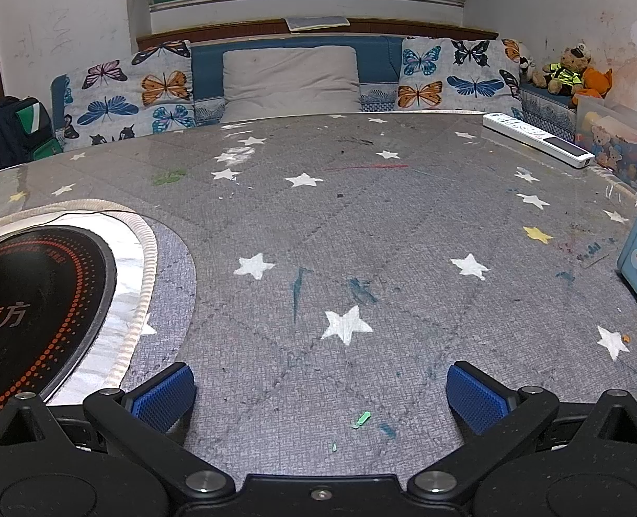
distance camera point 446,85 Approximately 1641 millimeters
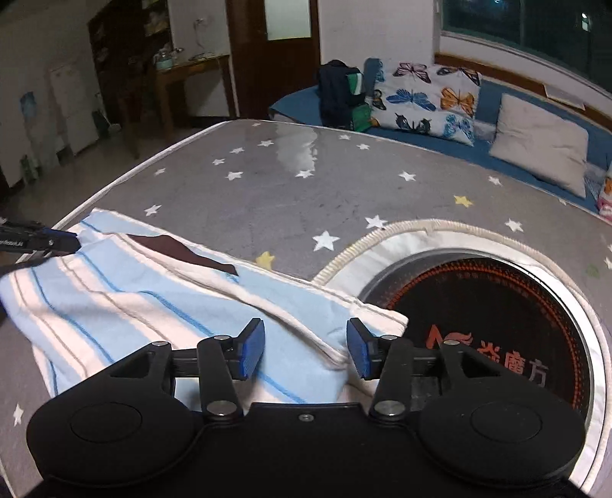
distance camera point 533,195 Approximately 343 millimeters
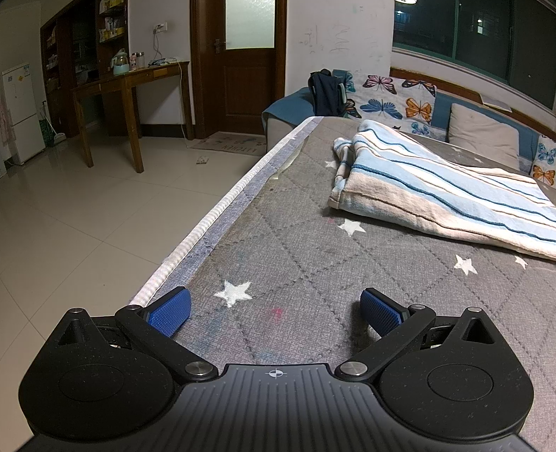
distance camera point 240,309 Approximately 153 millimeters
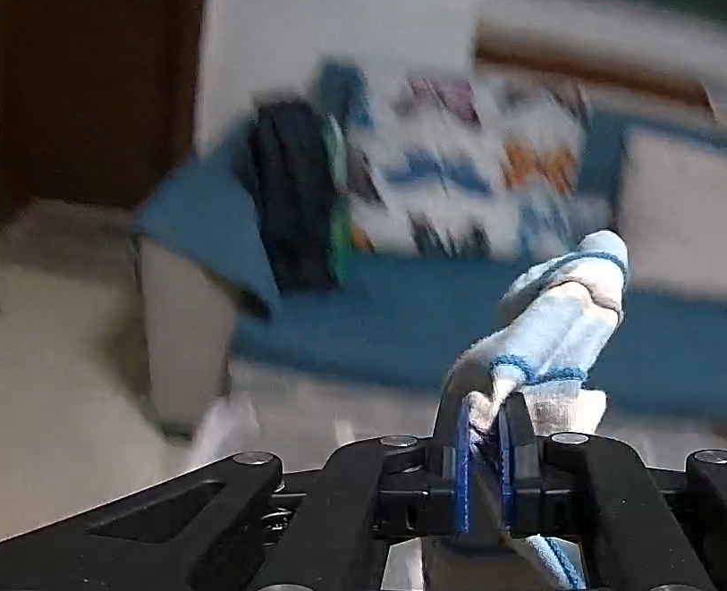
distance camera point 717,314 Approximately 1511 millimeters
